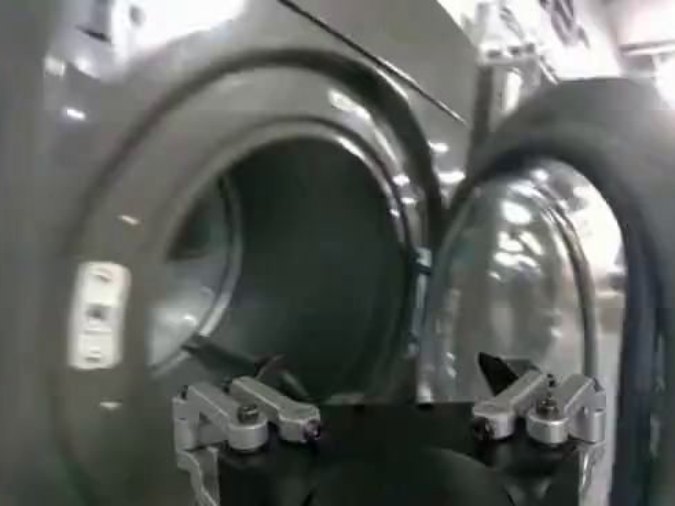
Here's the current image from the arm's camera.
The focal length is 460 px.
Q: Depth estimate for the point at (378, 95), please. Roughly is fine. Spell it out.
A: five hundred ninety-seven millimetres
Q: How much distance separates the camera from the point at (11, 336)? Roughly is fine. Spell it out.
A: three hundred twenty-nine millimetres
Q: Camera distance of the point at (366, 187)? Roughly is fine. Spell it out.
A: six hundred eighty-eight millimetres
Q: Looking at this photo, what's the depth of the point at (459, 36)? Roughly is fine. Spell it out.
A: seven hundred thirty-five millimetres
